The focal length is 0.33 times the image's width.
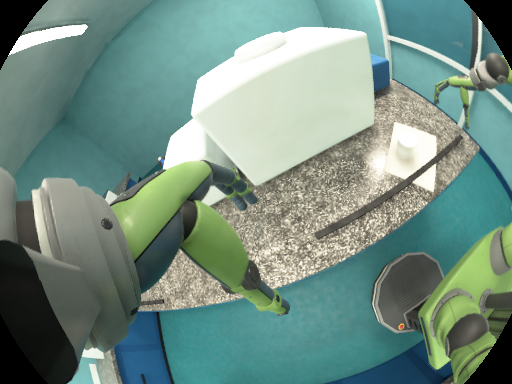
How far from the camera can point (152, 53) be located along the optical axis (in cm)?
215.2

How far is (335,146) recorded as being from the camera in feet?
2.718

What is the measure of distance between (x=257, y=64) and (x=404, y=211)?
82.0cm

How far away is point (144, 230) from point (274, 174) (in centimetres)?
84.8

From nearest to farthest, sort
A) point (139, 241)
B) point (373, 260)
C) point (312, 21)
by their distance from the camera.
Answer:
point (139, 241), point (373, 260), point (312, 21)

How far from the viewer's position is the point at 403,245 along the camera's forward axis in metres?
1.062

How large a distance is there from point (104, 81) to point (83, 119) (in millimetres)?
1221

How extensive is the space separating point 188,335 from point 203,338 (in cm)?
26.6

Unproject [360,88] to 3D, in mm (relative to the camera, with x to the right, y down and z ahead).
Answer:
(472, -467, 569)

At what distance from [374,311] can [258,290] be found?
4.856ft

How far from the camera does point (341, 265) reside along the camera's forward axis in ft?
4.198

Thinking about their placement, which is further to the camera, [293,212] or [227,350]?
[227,350]

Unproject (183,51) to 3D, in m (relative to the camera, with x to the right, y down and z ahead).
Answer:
(-1.443, -2.796, 2.363)

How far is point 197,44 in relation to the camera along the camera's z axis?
7.666 ft

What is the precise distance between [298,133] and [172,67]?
11.494ft

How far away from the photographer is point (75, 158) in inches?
92.11

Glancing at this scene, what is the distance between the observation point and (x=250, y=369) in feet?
3.436

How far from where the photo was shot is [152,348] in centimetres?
132.2

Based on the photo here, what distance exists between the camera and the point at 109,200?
6.814ft

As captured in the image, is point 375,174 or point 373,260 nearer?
point 375,174

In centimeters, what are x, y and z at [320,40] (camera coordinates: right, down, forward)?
(24.2, -56.9, 42.9)

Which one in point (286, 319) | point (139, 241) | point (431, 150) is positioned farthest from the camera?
point (286, 319)
